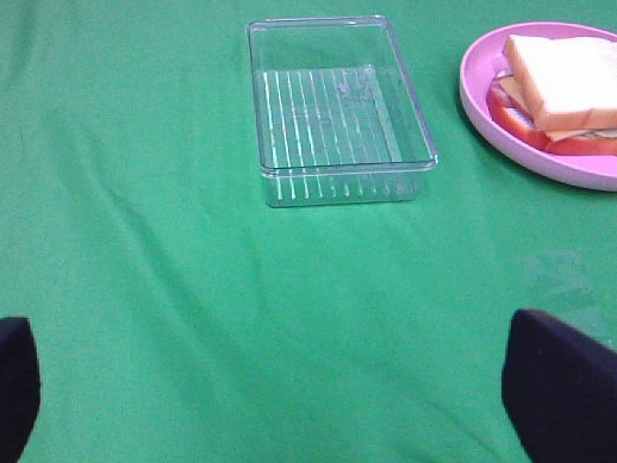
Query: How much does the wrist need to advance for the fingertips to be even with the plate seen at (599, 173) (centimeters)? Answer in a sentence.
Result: The fingertips would draw level with the plate seen at (599, 173) after a forward move of 32.5cm.
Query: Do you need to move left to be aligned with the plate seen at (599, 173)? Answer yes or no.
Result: no
